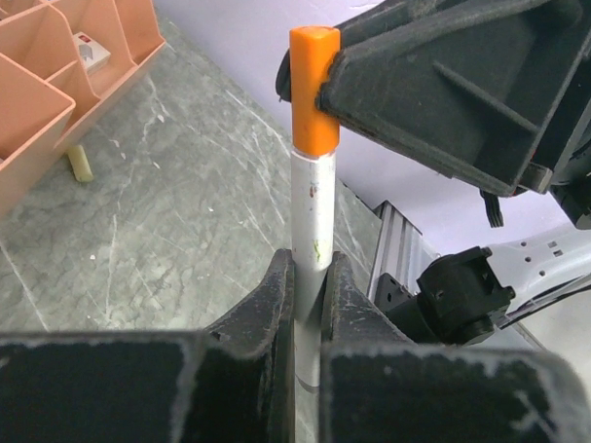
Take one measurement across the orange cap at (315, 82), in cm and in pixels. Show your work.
Actual size ≈ 3.0 cm
Edge pixels: (315, 26), (315, 156)
Size in the image = 156 - 26 = 130 px
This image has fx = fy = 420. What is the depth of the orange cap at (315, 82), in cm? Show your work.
Depth = focal length · actual size / size in the image = 420 · 3.0 / 130 = 9.7 cm
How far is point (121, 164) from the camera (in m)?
0.382
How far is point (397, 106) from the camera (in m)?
0.109
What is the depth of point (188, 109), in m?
0.502
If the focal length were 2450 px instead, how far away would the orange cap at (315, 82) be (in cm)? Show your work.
Depth = focal length · actual size / size in the image = 2450 · 3.0 / 130 = 56.5 cm
